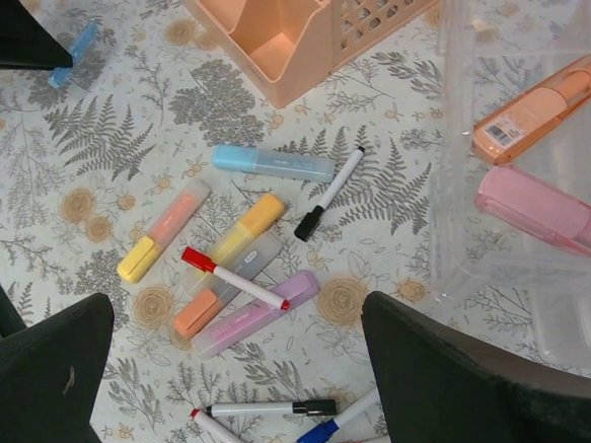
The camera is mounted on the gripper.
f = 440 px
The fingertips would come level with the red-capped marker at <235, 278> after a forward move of 13.8cm.
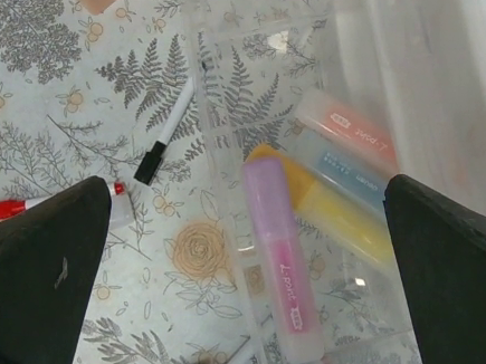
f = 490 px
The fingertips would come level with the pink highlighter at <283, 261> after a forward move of 3.3cm.
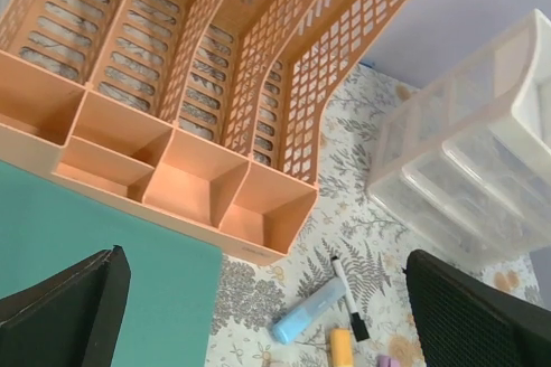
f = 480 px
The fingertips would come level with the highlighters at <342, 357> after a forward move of 11.9cm.
